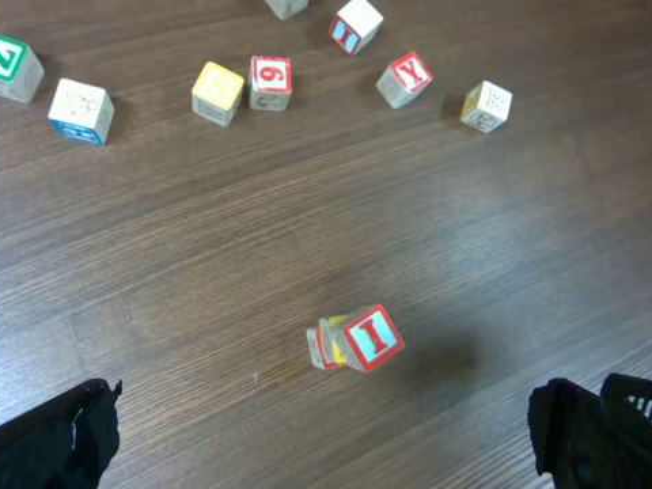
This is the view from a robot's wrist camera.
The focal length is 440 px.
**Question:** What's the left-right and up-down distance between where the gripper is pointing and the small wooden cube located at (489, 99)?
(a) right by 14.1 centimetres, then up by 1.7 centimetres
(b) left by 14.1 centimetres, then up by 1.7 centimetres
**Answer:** a

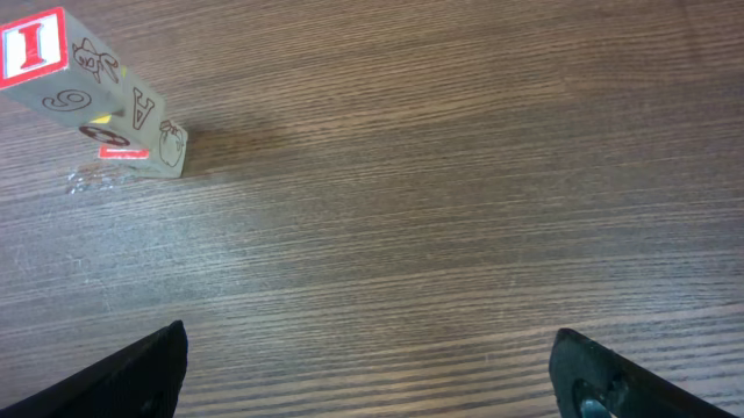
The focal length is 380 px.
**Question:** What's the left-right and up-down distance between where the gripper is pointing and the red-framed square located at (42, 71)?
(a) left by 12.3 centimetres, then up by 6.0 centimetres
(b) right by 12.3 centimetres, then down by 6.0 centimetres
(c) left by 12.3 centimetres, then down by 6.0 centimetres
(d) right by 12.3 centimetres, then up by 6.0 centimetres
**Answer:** a

